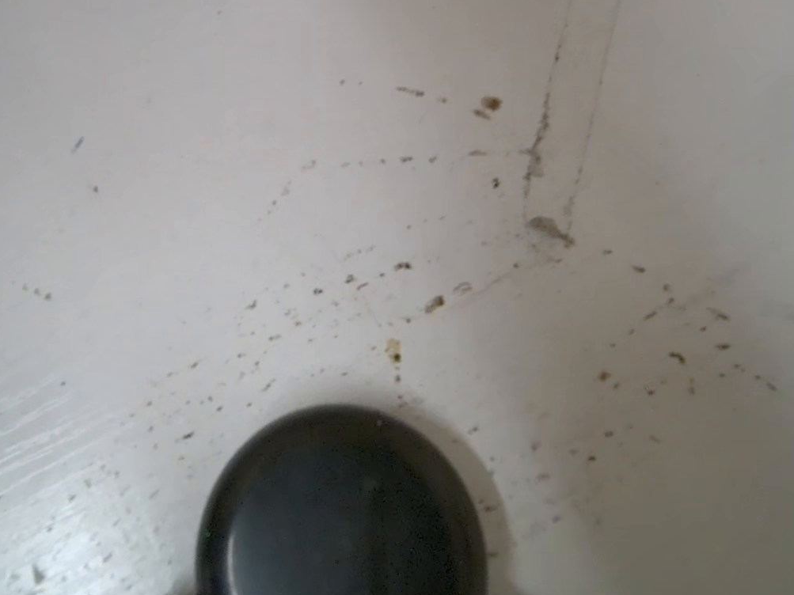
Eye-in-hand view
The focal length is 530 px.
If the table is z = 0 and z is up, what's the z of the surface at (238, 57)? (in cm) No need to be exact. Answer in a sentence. Its height is 0cm.
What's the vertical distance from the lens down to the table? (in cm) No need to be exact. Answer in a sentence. The camera is at 11cm.
